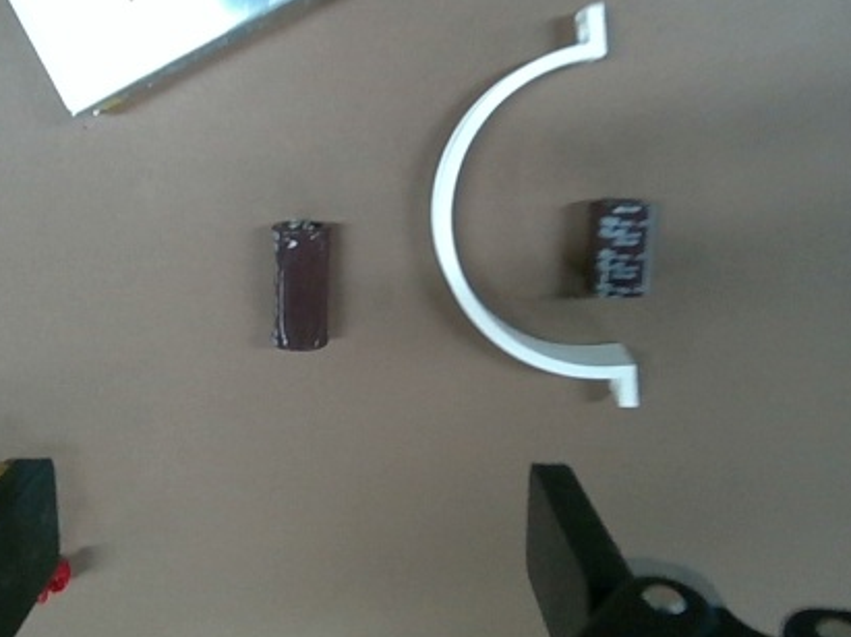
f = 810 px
(1) Relative to the gripper, is the white curved bracket on the left?
Solution: no
(2) How far do you have to raise or lower the gripper, in its own frame, to point straight at the brown electrolytic capacitor located at (301, 240) in millimetres? Answer in a sentence.
Solution: The up/down move of the end effector in its own frame that lines it up with the brown electrolytic capacitor located at (301, 240) is 23 millimeters up.
(3) how much further does the gripper need to advance to be level with the white curved bracket
Report lengths in millimetres. Answer in a sentence.
Solution: Counting only the direction the gripper points, the white curved bracket is ahead of the jaw tips by 239 millimeters.
